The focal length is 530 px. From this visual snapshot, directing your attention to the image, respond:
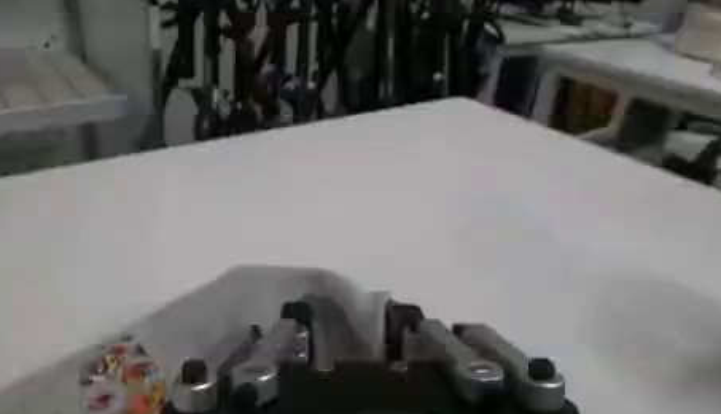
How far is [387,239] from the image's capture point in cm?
47.9

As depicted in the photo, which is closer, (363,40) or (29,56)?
(29,56)

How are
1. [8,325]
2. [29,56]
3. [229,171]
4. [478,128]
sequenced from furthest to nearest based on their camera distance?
[29,56] > [478,128] > [229,171] > [8,325]

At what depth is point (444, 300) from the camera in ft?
1.351

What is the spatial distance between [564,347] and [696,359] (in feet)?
0.316

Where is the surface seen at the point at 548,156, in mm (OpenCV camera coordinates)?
(247, -67, 714)

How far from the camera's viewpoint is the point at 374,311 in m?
0.388

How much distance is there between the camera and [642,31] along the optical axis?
2.173 m

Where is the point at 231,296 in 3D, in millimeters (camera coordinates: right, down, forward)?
(-95, 66, 382)

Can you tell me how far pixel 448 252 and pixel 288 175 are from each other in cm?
19.6

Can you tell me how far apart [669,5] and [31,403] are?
152.13 inches

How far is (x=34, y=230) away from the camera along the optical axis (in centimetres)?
41.8

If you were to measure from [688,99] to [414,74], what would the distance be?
65.7cm

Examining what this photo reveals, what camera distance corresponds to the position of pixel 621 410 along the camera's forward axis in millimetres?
339

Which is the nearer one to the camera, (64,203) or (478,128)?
(64,203)

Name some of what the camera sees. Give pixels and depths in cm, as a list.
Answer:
- shirt [226, 319]: 36.0 cm

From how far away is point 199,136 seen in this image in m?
1.157

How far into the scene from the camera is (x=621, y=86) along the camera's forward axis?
1357 millimetres
